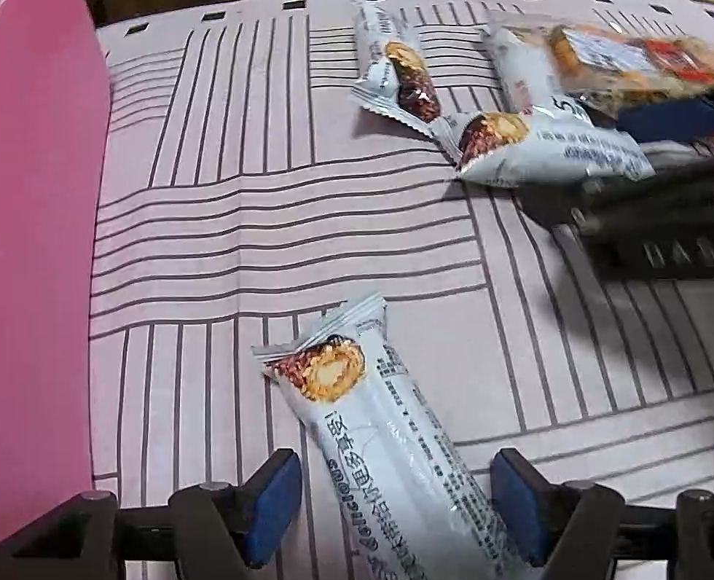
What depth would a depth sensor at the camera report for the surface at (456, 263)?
Estimated at 0.197 m.

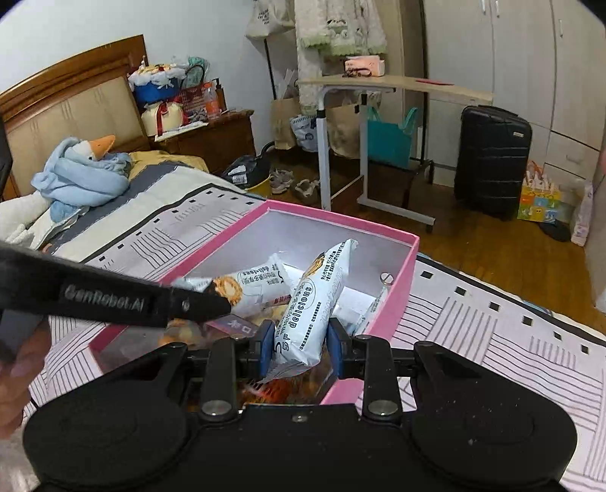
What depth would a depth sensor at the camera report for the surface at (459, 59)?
Estimated at 0.954 m.

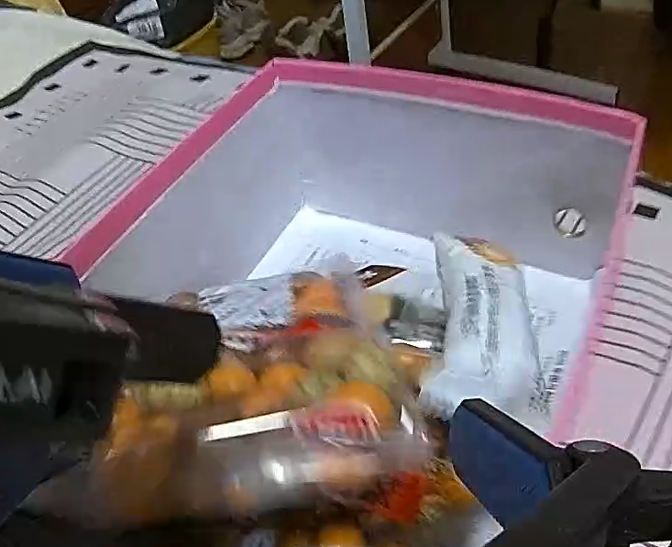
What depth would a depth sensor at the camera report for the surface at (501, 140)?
Estimated at 0.338 m.

